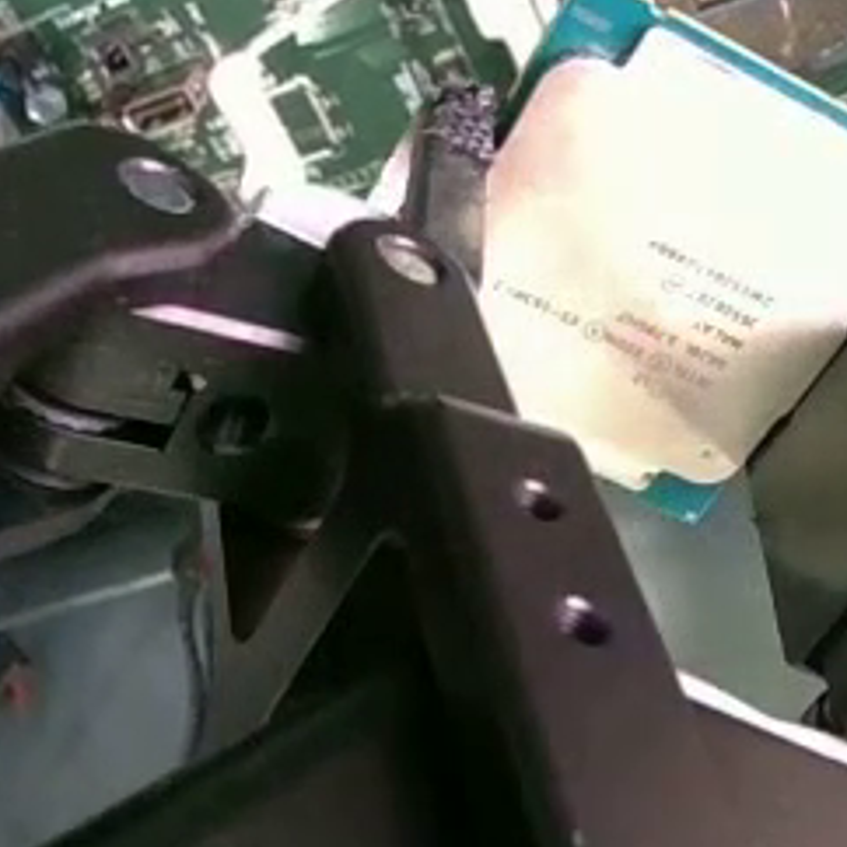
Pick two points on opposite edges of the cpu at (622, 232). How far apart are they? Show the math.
Physical size ≈ 4.3 cm
Edges: (493, 158), (831, 351)
Size in the image = sqrt((831 - 493)^2 + (351 - 158)^2) = 389 px
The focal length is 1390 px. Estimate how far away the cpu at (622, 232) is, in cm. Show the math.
Depth = focal length * physical size / size in the image = 1390 * 4.3 / 389 = 15.4 cm
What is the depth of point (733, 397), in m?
0.156
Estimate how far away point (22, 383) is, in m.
0.100
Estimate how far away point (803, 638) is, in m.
0.137
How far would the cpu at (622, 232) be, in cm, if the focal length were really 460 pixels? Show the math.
Depth = focal length * physical size / size in the image = 460 * 4.3 / 389 = 5.1 cm
